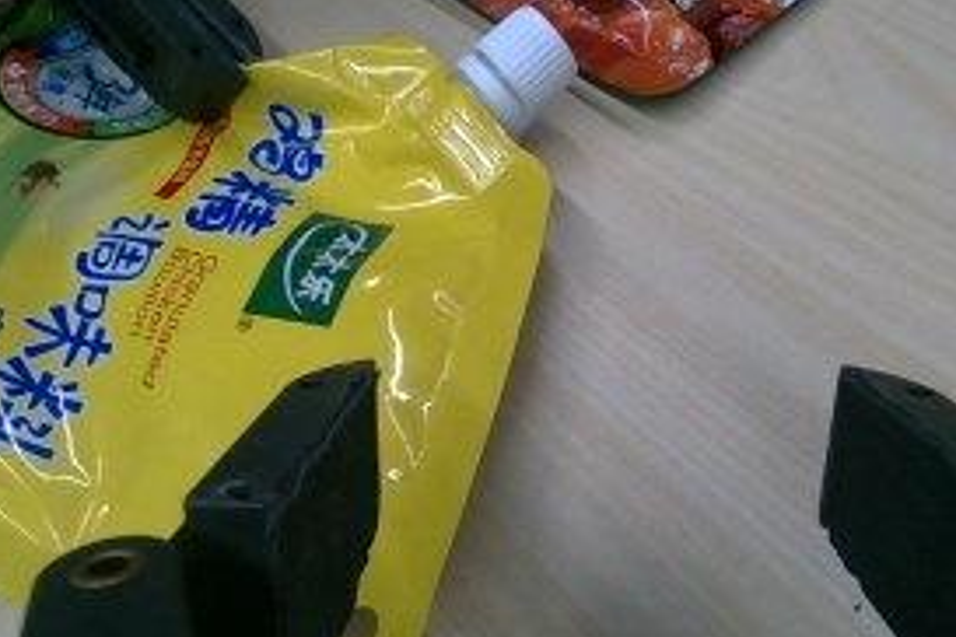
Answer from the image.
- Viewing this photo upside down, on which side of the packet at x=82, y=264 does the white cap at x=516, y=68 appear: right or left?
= left
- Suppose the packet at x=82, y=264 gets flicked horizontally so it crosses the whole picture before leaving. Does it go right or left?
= right
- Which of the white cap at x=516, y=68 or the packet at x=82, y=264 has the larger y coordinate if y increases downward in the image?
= the packet
